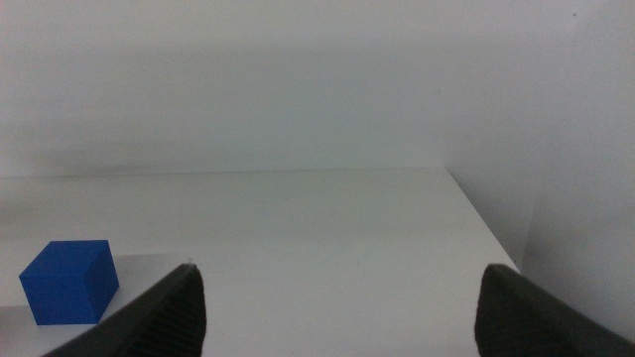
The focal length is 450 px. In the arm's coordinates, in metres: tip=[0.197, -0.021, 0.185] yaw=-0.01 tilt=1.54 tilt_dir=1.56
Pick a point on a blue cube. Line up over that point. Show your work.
Blue cube: at (68, 283)
Going straight down, the gripper lands: below the image
Offset right in the image: about -0.202 m
Offset up in the image: about 0.196 m
Image right, in the arm's axes = (cos(yaw), sin(yaw)) = (cos(-0.01), sin(-0.01)) = (1.000, -0.010)
Image up, in the arm's axes = (-sin(yaw), cos(yaw)) = (0.010, 1.000)
Move = offset right * image right + offset up * image up = -0.202 * (1.000, -0.010) + 0.196 * (0.010, 1.000) = (-0.200, 0.198) m
New position = tip + move = (0.197, -0.021) + (-0.200, 0.198) = (-0.003, 0.177) m
Distance to move = sqrt((-0.200)^2 + 0.198^2) = 0.281 m
Lined up before moving (within 0.02 m)? 0.281 >= 0.02, so no
